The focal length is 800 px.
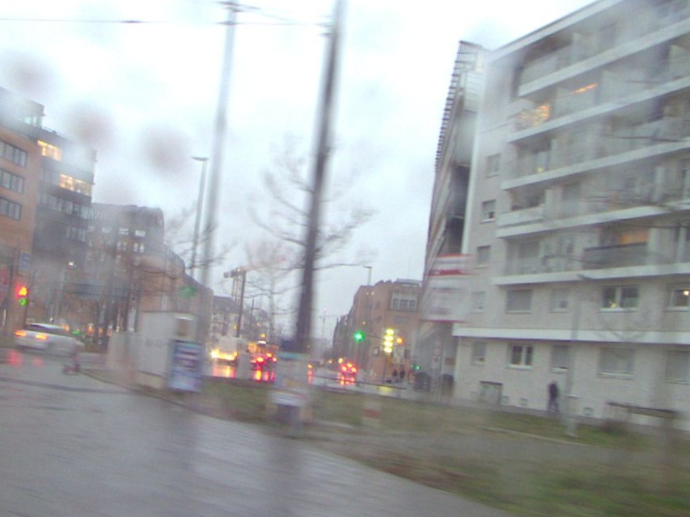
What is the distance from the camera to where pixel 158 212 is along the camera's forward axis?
1007 inches

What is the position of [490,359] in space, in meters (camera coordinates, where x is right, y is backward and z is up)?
(8.76, -50.47, -6.03)

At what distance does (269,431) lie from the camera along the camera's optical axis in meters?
12.3

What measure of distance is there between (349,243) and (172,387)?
4.47 m

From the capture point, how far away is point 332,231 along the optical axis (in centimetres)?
1957

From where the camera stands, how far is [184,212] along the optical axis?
27.3 m

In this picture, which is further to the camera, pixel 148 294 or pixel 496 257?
pixel 496 257

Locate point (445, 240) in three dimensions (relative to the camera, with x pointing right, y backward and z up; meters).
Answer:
(6.98, -59.18, 1.08)

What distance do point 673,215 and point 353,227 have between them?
824 centimetres

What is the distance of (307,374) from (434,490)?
18.6 ft

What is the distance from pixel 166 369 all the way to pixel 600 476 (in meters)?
9.82

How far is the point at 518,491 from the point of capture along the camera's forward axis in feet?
31.8

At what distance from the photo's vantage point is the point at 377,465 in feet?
33.0

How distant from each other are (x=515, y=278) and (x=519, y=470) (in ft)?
122

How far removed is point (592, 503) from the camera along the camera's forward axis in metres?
9.17

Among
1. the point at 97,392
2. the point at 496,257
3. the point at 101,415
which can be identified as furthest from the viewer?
the point at 496,257

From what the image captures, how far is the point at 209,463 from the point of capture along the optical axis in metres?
8.50

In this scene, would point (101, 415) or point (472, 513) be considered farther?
point (101, 415)

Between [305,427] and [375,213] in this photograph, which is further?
[375,213]

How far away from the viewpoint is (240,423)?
13109mm

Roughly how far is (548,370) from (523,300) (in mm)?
4502

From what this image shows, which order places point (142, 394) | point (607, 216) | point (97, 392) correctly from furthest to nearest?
point (142, 394) → point (97, 392) → point (607, 216)

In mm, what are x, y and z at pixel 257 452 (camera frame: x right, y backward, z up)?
(-1089, -9861, -2339)
